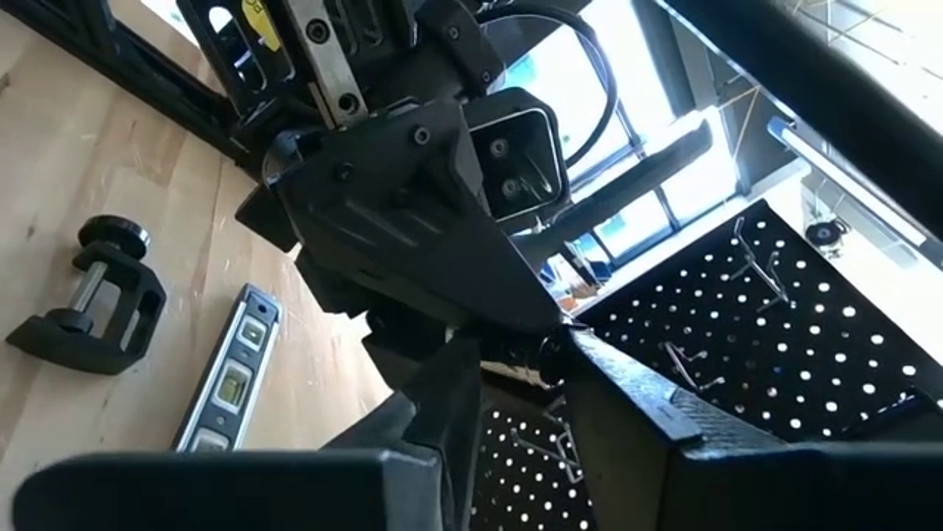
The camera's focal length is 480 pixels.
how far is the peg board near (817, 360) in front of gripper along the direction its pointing 19.3 cm or so.
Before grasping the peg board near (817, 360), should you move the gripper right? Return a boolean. true
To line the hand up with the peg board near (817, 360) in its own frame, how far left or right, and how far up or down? It's 22.6 cm to the right and 12.3 cm down.
